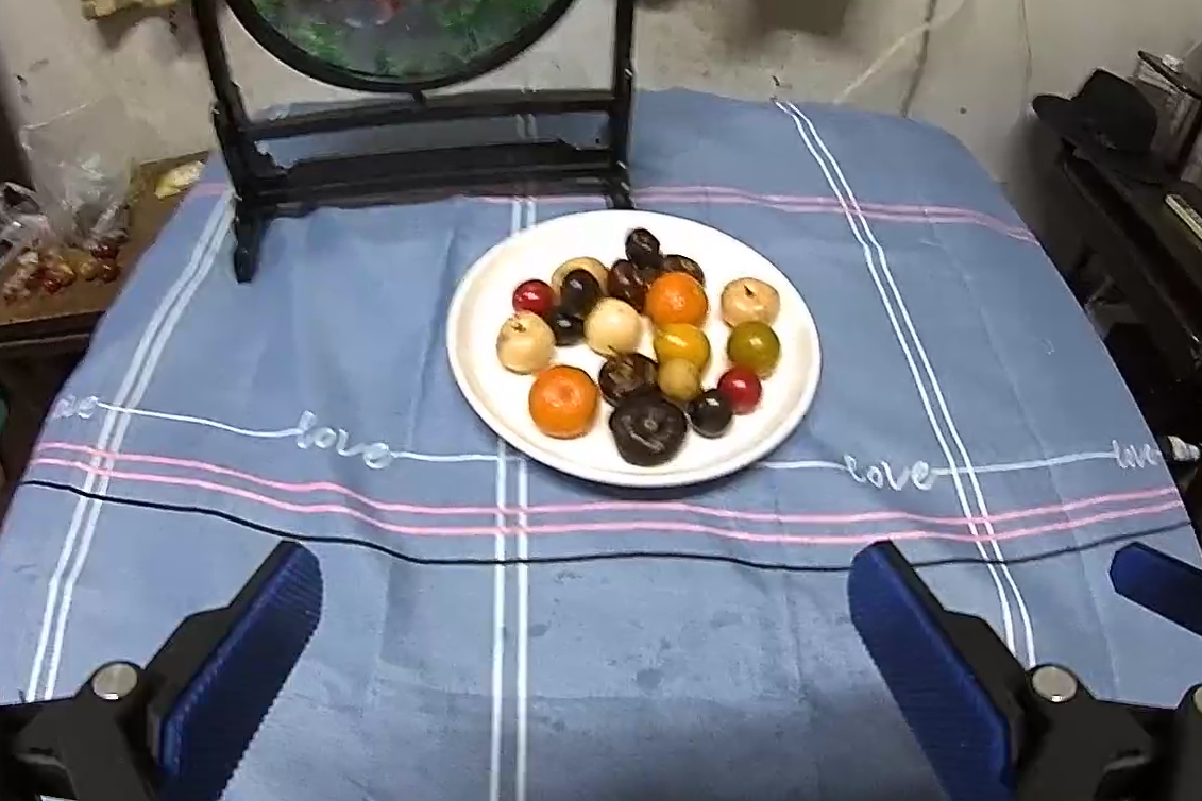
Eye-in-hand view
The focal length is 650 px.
Q: Which direction would be a mistaken instruction for sliding from the green-yellow fruit @ (756,346) over to the large orange @ (562,399) in this image, right or left?
A: Right.
Q: Rotate the picture so its left edge becomes the top. Is the green-yellow fruit @ (756,346) now below or above the large orange @ (562,399)?
A: Below.
